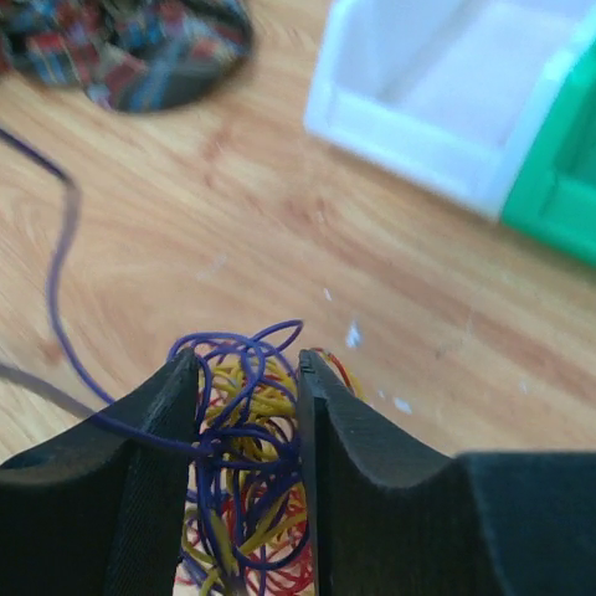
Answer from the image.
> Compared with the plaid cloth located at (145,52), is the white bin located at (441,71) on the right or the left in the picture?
Right
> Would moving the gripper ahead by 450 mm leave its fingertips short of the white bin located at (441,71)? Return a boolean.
False
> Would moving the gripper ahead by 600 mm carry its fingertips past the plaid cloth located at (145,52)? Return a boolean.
True
